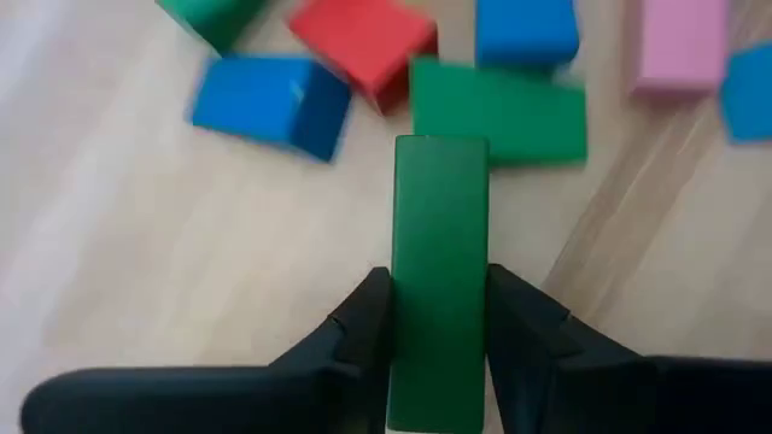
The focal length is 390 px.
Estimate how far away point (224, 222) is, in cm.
14.3
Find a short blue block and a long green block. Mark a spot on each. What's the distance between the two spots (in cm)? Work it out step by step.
Short blue block: at (746, 89), depth ~ 12.3 cm
Long green block: at (440, 170), depth ~ 9.3 cm
Offset in the image plane ~ 10.5 cm
Depth offset = 12.3 - 9.3 = 3.0 cm
Distance = sqrt(offset in the image plane**2 + depth offset**2) = sqrt(10.5**2 + 3.0**2) = 10.9 cm
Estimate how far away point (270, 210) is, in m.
0.141
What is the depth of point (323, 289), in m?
0.136
